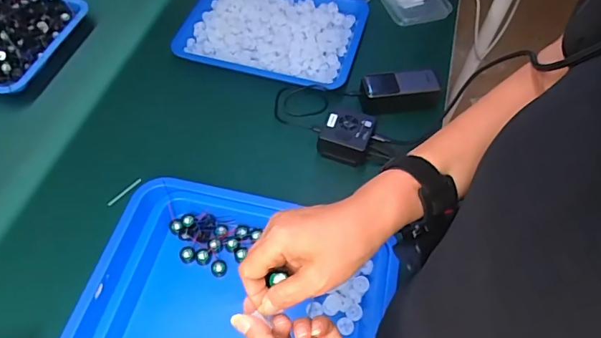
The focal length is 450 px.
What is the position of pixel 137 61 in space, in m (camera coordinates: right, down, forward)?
(-0.341, -0.225, 0.926)

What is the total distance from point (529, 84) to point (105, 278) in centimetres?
54.1

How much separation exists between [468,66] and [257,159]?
64.5cm

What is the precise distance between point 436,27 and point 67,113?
2.411ft

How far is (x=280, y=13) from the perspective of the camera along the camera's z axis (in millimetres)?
863

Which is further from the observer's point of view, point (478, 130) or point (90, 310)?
point (90, 310)

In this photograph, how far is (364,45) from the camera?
0.85 metres

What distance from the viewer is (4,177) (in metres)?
0.75

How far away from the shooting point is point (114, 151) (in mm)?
870

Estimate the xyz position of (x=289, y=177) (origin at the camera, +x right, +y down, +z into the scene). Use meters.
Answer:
(-0.021, 0.016, 0.796)

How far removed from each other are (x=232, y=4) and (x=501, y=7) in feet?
2.12

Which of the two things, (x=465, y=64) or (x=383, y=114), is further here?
(x=465, y=64)

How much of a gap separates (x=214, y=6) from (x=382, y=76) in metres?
0.35

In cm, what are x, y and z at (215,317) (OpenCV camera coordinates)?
(-11.0, 19.3, 57.8)

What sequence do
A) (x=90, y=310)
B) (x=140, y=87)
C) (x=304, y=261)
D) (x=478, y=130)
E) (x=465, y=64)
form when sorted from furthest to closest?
1. (x=465, y=64)
2. (x=140, y=87)
3. (x=90, y=310)
4. (x=478, y=130)
5. (x=304, y=261)

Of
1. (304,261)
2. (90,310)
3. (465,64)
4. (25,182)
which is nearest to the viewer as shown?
(304,261)

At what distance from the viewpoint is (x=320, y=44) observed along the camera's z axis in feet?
2.73

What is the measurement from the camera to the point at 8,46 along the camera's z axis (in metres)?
0.76

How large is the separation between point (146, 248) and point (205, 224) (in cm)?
8.6

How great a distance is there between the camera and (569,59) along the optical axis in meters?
0.30

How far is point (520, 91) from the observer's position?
0.39 meters

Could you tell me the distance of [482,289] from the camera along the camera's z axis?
0.24 metres
